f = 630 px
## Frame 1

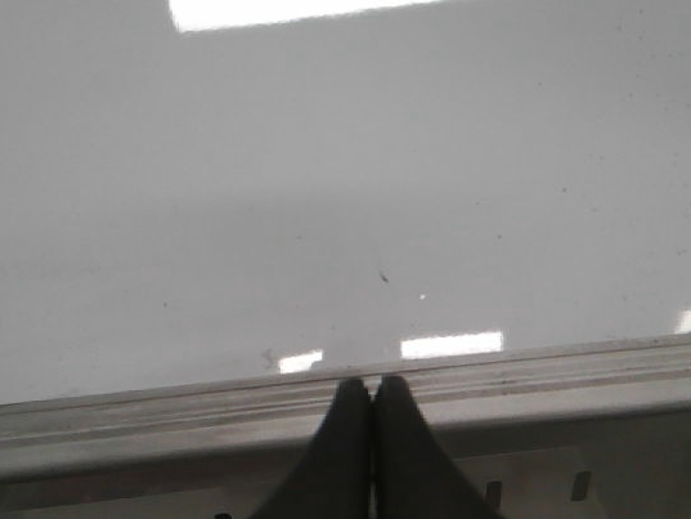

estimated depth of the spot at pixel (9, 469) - 17.3 cm
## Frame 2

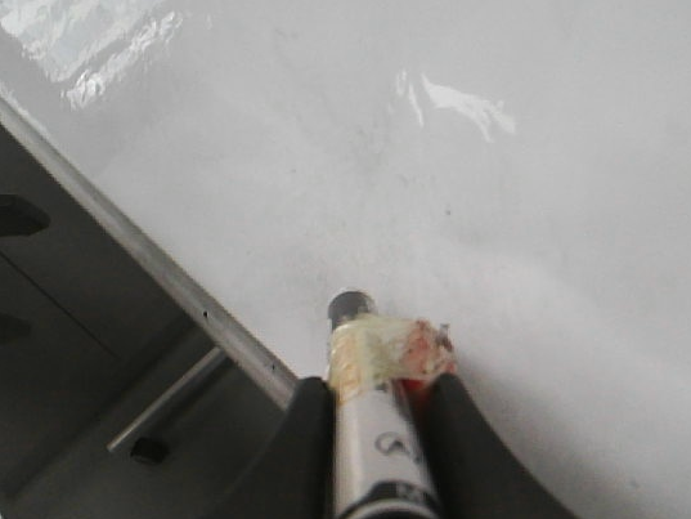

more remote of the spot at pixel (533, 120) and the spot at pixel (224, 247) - the spot at pixel (224, 247)
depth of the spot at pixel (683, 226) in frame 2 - 20.9 cm
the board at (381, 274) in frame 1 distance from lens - 19.2 cm
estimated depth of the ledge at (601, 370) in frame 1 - 17.2 cm
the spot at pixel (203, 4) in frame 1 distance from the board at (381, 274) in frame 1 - 10.2 cm
